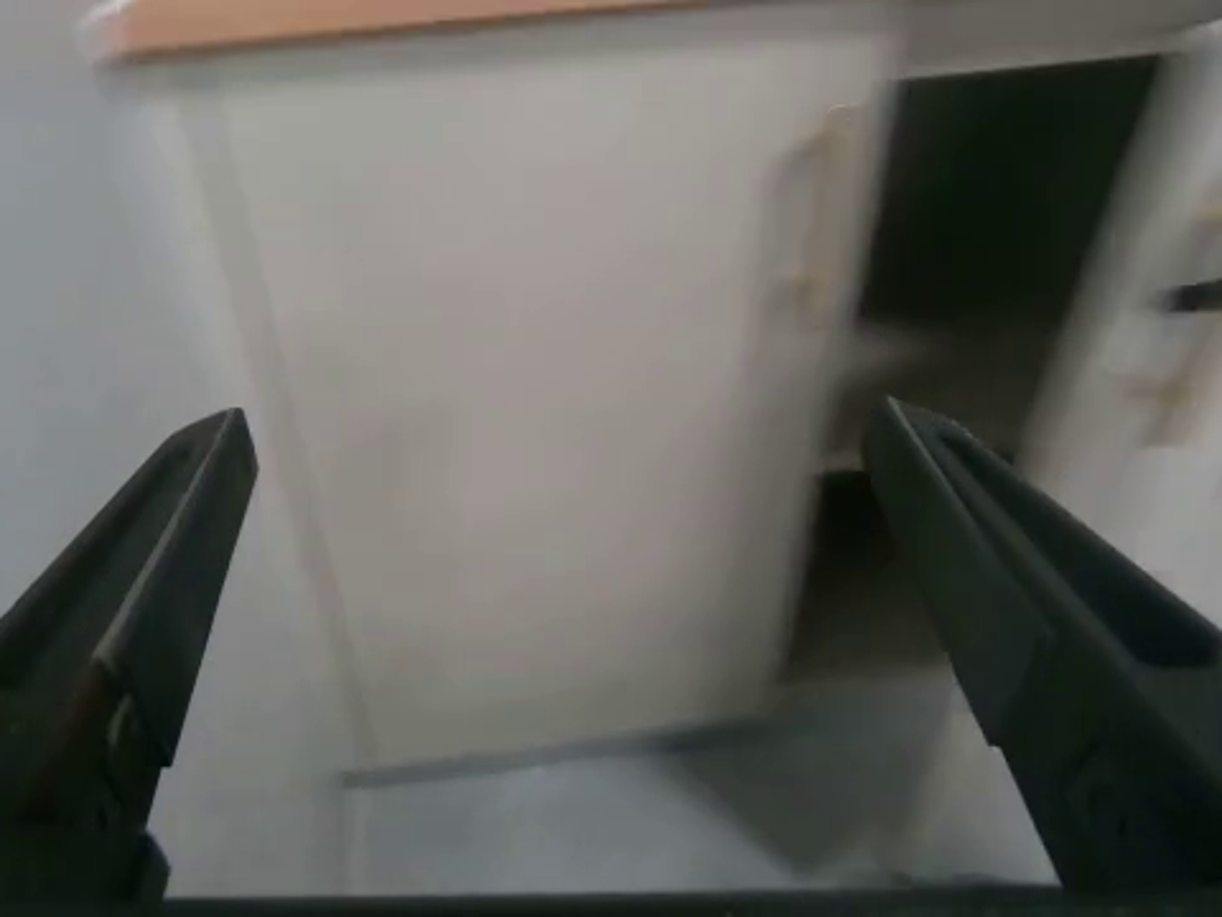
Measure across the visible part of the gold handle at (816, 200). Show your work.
Actual span ≈ 13.1 cm
Opposite edges: (800, 312), (829, 113)
Span in pixels = √((829 - 800)² + (312 - 113)²) = 201 px
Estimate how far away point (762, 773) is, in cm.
90.1
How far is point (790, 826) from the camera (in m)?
0.850
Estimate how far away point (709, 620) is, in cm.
74.3
